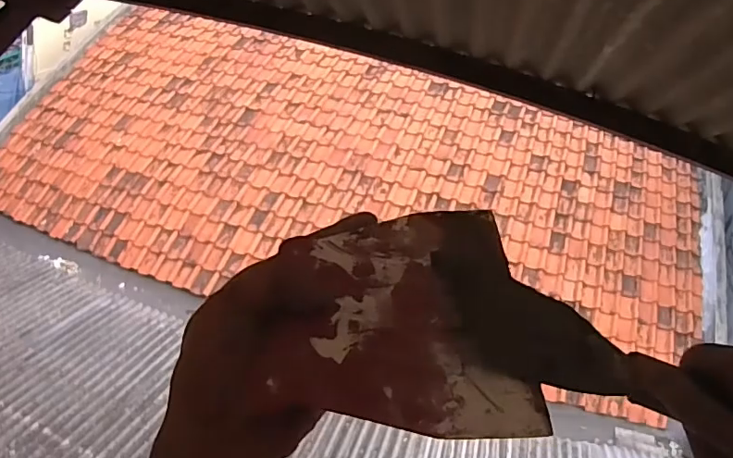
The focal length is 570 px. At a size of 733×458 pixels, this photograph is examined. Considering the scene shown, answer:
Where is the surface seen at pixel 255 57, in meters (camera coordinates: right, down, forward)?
(-1.219, -1.830, 5.885)

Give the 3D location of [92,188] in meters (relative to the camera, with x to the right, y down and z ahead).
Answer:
(-2.451, -0.378, 4.675)

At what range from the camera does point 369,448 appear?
3.194 meters

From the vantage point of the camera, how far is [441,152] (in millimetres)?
5081

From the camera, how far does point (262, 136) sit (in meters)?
5.202

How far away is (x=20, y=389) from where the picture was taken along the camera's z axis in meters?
2.787

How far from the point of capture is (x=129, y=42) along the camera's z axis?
6.194m

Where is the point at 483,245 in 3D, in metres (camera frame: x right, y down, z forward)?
(0.067, 0.009, 0.325)

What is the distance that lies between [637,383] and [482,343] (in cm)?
8.8

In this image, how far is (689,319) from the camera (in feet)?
13.692

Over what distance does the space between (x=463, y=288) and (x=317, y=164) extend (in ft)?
15.335

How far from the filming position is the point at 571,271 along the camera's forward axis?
4424 mm

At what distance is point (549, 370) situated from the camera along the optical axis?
9.74 inches

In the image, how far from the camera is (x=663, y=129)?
1.155 m
